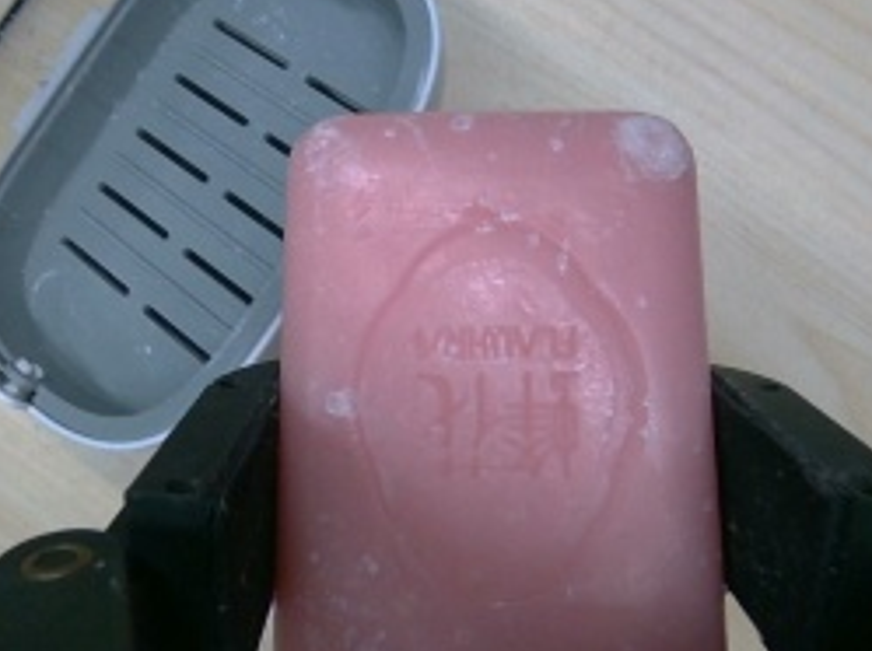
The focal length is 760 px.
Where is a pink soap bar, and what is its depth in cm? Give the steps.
Position in the image: (502, 533)
Edge pixels: (281, 427), (709, 427)
Size in the image = 709 - 281 = 428 px
True size ≈ 4.9 cm
Depth = focal length · true size / size in the image = 760 · 4.9 / 428 = 8.7 cm
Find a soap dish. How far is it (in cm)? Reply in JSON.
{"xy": [89, 222], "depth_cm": 18.7}
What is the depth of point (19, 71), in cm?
21.7
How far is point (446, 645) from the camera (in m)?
0.08
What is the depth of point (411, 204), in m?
0.09
